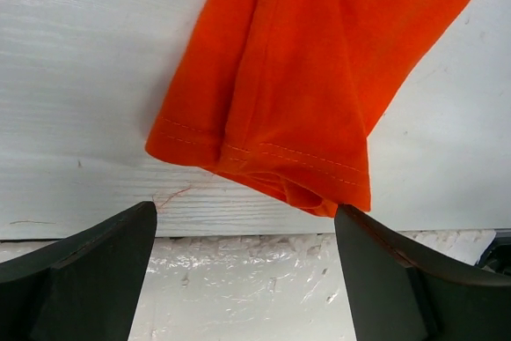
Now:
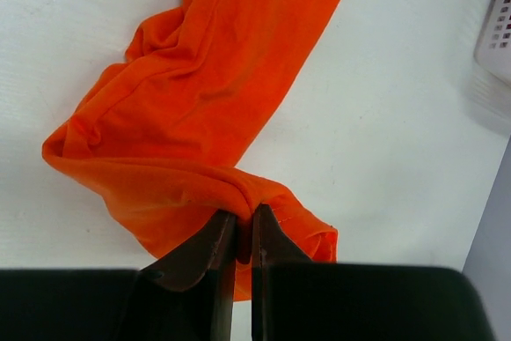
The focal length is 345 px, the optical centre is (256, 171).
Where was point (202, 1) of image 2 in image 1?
out of view
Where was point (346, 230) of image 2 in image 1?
out of view
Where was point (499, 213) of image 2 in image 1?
out of view
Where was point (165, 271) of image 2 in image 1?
on the gripper
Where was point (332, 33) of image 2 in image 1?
out of view
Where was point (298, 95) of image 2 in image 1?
out of view
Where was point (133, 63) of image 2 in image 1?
out of view
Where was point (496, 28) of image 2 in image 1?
out of view
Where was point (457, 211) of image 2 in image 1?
out of view
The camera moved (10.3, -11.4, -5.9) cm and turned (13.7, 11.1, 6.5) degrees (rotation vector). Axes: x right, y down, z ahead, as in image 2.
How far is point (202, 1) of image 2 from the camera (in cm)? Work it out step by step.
In image 1: out of view, so can't triangulate
Estimated depth ~ 19.5 cm
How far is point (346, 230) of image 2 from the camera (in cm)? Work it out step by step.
In image 1: out of view, so can't triangulate
Estimated depth ~ 37.0 cm
